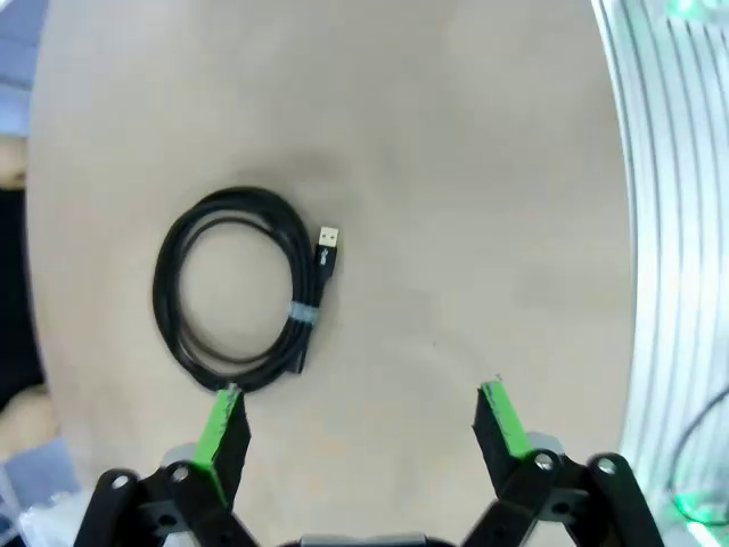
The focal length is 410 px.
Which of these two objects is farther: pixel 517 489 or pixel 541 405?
pixel 541 405

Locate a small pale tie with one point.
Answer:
(302, 316)

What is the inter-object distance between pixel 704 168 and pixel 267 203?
0.456 meters

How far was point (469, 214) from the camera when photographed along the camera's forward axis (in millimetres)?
263

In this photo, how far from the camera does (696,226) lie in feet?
1.128

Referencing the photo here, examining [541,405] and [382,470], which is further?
[382,470]

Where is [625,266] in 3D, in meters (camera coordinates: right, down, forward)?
(0.178, -0.010, 0.241)

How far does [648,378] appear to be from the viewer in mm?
375

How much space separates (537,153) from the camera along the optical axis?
249 mm

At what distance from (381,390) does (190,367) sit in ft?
0.506

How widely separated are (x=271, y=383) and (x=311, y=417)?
0.141 feet

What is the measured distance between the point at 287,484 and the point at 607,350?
275 millimetres

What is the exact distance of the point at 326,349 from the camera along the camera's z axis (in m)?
0.296

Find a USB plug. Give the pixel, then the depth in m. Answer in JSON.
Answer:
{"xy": [327, 239], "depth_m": 0.283}

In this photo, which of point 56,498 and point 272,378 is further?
point 56,498

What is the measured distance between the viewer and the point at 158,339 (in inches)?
13.07

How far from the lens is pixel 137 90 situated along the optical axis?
1.033ft

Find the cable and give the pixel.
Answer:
[237, 291]

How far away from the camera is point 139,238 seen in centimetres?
32.7

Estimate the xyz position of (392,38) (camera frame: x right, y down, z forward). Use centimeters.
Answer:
(2.1, -17.4, 26.2)
